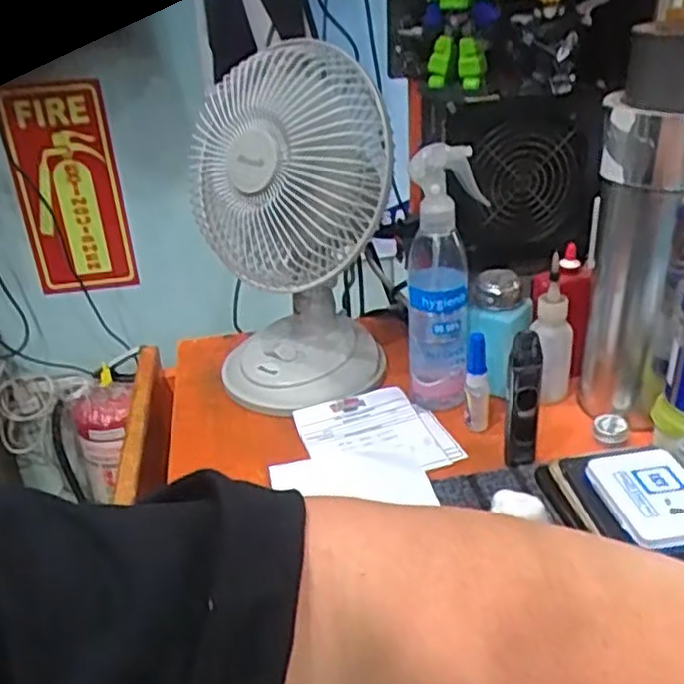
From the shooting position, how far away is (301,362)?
0.66 metres

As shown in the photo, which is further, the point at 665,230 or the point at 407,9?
the point at 407,9

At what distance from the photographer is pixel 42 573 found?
21.0cm

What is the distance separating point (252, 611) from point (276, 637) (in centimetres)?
1.1

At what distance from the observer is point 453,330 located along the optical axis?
601 mm

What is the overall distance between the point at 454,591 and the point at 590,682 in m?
0.05

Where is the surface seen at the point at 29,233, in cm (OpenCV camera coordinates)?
(-53.5, -18.5, 124.9)

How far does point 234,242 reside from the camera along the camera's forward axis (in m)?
0.68

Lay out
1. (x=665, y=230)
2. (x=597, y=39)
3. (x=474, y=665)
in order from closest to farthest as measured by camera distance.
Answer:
(x=474, y=665) → (x=665, y=230) → (x=597, y=39)

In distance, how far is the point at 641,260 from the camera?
21.57 inches

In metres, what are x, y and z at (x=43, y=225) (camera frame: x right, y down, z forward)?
(-0.507, -0.197, 1.239)

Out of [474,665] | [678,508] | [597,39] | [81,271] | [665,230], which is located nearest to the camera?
[474,665]

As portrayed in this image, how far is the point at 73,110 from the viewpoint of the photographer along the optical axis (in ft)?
3.95

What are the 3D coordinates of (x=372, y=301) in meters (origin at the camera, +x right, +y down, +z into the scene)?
(0.033, -0.044, 0.793)

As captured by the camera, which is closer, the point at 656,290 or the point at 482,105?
the point at 656,290

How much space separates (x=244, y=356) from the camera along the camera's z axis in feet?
2.33

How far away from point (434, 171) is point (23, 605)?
1.462 ft

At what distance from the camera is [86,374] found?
4.406 ft

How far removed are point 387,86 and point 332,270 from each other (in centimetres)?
19.4

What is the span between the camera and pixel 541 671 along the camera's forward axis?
221 mm

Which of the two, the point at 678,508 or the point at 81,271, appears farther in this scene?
the point at 81,271

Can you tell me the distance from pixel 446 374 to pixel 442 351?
0.02m

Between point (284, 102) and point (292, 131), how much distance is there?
0.03 meters
